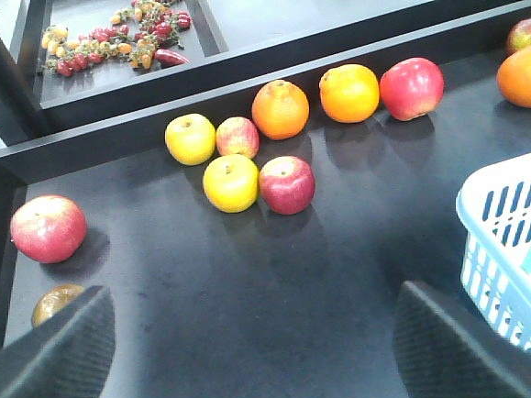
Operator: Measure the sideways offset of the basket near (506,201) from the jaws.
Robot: Right 263 mm
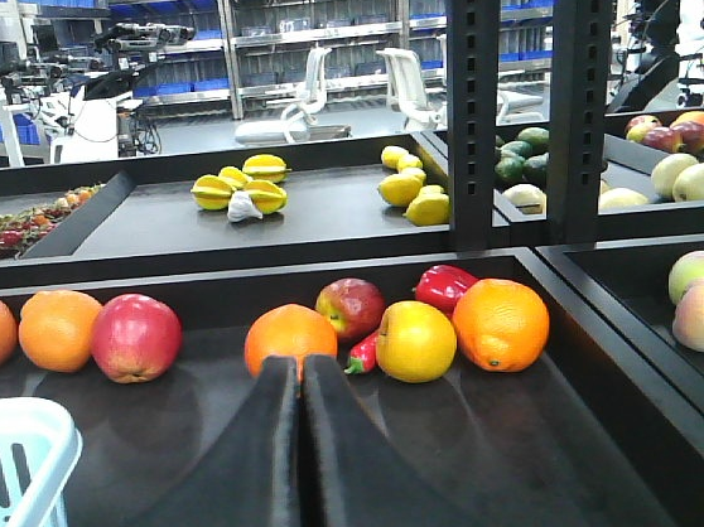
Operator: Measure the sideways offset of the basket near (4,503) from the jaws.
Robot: Left 186 mm
